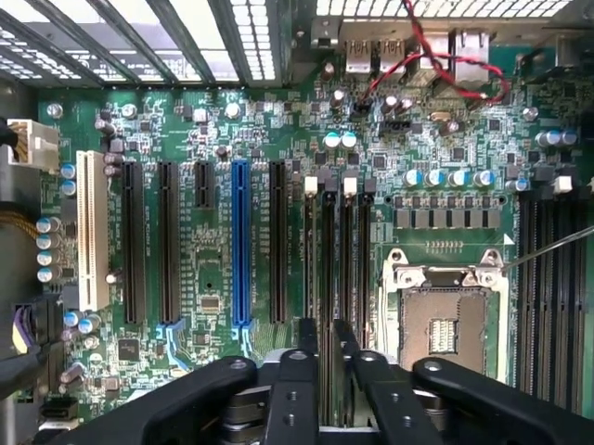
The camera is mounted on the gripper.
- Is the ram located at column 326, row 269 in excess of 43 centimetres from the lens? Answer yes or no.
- no
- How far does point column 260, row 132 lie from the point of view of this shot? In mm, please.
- About 207 millimetres from the camera.
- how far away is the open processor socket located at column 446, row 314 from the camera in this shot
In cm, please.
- I'd say 21.1 centimetres.
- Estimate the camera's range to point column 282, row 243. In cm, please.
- I'd estimate 20.5 centimetres.
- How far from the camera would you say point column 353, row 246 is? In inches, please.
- Depth: 8.2 inches.
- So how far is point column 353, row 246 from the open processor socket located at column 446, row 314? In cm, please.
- Close to 6.8 centimetres.
